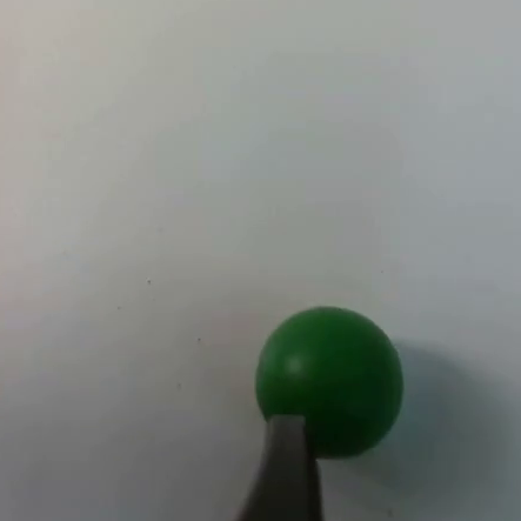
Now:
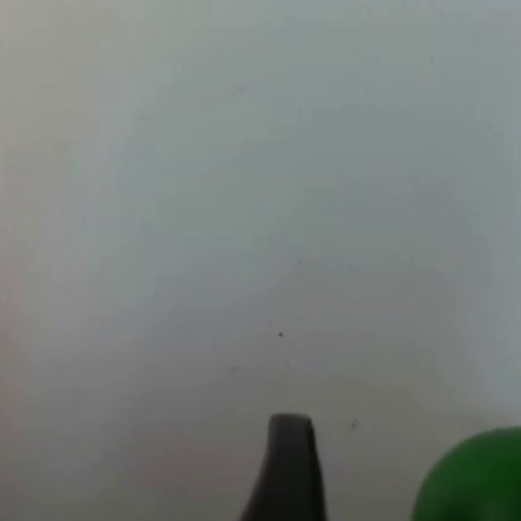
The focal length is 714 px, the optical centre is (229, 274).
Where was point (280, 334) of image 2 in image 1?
[157, 278]
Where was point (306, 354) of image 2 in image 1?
[175, 290]
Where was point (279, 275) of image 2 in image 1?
[155, 237]
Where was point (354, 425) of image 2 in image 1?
[208, 335]
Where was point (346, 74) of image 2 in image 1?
[197, 93]
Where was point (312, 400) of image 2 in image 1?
[179, 320]
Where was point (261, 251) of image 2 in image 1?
[142, 221]
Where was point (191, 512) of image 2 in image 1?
[100, 401]
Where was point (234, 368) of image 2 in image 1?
[126, 303]
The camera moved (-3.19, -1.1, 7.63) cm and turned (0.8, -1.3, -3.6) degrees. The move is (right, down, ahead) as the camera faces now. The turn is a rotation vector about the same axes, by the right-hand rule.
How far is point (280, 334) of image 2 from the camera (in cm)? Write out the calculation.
In image 1: (157, 278)
Lens distortion: small
Without the rotation = (157, 278) rotated by (-0.8, 1.3, 3.6) degrees = (173, 284)
Shift in x = 173 - 280 = -107 px
Pixels from centre = 173 - 229 = -56 px
Depth = (focal length * move right - pixels from centre * move ahead) / shift = (714 * (-3.19) - (-56) * 7.63) / (-107) = (-2277.66 - (-427.28)) / (-107) = -1850.38 / (-107) = 17.3 cm
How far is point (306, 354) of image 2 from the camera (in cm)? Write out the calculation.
In image 1: (175, 290)
Lens distortion: small
Without the rotation = (175, 290) rotated by (-0.8, 1.3, 3.6) degrees = (190, 297)
Shift in x = 190 - 306 = -116 px
Pixels from centre = 190 - 229 = -39 px
Depth = (focal length * move right - pixels from centre * move ahead) / shift = (714 * (-3.19) - (-39) * 7.63) / (-116) = (-2277.66 - (-297.57)) / (-116) = -1980.09 / (-116) = 17.1 cm
